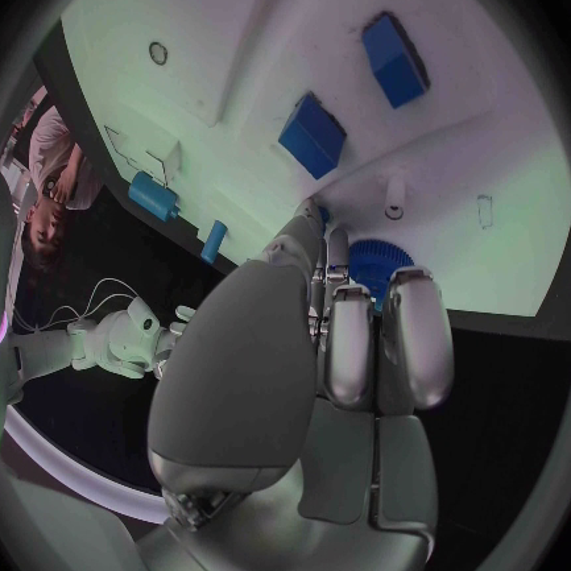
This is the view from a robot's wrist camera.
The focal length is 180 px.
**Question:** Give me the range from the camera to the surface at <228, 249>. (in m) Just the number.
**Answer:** 0.249

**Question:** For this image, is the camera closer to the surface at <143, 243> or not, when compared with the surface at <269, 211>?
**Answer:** No.

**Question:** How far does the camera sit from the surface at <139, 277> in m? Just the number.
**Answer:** 0.558

